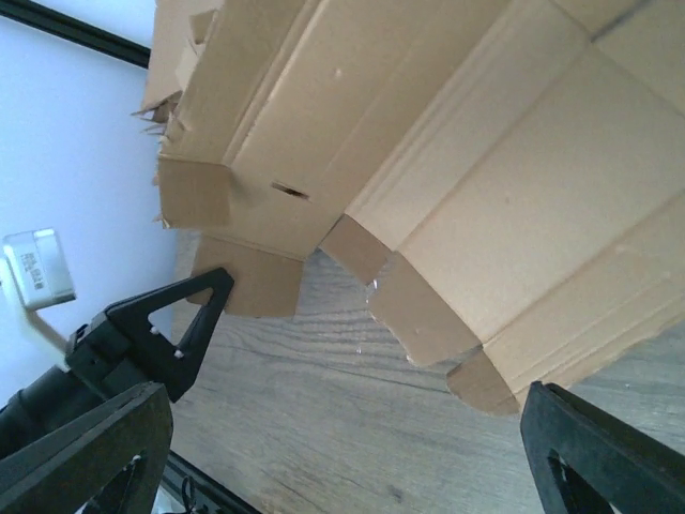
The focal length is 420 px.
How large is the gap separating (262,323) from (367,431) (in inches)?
7.98

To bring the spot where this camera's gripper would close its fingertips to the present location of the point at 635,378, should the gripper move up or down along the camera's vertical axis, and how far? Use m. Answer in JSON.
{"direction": "down", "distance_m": 0.033}

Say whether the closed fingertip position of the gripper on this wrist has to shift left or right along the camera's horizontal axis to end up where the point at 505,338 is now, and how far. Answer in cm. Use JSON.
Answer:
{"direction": "right", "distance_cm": 10.8}

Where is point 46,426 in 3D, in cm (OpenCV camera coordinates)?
(-15.7, 9.1, 22.1)

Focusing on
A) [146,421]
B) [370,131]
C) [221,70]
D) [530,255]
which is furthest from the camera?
[370,131]

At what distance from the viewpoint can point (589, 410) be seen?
7.6cm

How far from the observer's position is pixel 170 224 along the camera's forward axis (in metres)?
0.26

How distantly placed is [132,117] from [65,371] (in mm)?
693

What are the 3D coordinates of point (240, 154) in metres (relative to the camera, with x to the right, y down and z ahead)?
(-0.067, -0.068, 0.277)

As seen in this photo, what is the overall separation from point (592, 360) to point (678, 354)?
0.129ft

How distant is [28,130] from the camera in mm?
678

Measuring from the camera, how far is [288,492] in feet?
1.48

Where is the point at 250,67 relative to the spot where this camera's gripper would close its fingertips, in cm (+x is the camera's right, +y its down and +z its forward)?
(-5.3, -14.2, 14.2)

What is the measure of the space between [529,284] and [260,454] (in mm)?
384

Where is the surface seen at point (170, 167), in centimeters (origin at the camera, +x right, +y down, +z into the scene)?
(-10.8, -5.7, 26.4)

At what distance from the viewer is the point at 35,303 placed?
0.22 meters

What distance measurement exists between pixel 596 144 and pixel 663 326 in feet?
0.34

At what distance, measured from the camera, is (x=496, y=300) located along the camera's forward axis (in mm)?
280

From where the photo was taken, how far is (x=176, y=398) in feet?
0.83

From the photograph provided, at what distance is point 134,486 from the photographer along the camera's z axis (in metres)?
0.08

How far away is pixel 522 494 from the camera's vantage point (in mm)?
266

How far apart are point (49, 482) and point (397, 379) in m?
0.32

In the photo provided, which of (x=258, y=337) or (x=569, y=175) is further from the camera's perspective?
(x=258, y=337)

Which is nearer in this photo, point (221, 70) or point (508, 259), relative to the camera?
point (221, 70)

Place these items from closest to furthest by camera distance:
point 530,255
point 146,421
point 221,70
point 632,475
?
point 632,475 < point 146,421 < point 221,70 < point 530,255

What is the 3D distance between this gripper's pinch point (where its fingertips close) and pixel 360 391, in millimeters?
302

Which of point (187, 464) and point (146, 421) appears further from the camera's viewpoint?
point (187, 464)
